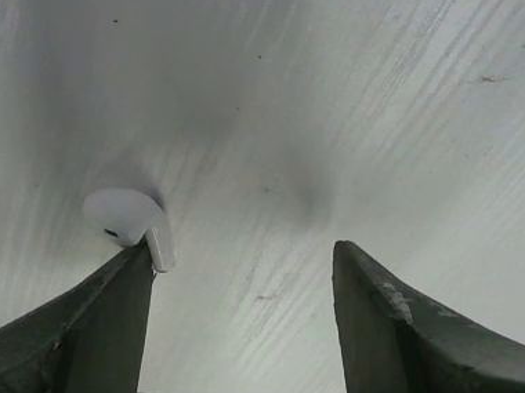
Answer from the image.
Horizontally, the white earbud seen at 126,214 is offset from the gripper to the left.
